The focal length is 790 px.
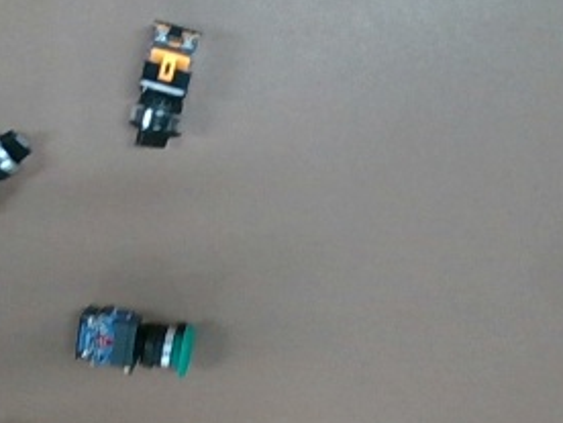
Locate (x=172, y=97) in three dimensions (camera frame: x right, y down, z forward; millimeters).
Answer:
(-68, -69, 498)

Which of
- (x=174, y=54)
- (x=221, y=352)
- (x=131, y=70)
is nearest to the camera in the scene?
(x=174, y=54)

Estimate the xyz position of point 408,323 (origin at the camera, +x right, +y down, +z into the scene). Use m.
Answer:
(0.090, 0.081, 0.565)

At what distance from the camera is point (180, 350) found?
53.1 cm

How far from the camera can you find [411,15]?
53.0cm

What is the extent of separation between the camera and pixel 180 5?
20.53 inches

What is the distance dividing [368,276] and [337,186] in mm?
67

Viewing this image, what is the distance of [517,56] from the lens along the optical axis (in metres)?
0.538

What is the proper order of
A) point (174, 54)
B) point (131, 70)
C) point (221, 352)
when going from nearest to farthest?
point (174, 54) → point (131, 70) → point (221, 352)

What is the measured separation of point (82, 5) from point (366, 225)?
23.5 cm

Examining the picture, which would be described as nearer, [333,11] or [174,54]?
[174,54]

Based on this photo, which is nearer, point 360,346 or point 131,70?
point 131,70

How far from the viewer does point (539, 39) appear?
537 millimetres

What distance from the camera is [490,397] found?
0.578 meters

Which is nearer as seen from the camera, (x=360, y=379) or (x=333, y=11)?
(x=333, y=11)

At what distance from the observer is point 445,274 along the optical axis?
0.560 m

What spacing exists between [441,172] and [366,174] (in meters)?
0.051

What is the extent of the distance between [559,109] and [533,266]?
0.349 feet

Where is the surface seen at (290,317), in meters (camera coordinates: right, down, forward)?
(0.006, 0.076, 0.560)

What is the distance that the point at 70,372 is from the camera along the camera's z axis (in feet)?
1.835

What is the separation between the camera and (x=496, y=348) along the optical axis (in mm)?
572

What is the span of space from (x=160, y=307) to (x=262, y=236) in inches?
3.48

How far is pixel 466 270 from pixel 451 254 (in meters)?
0.016
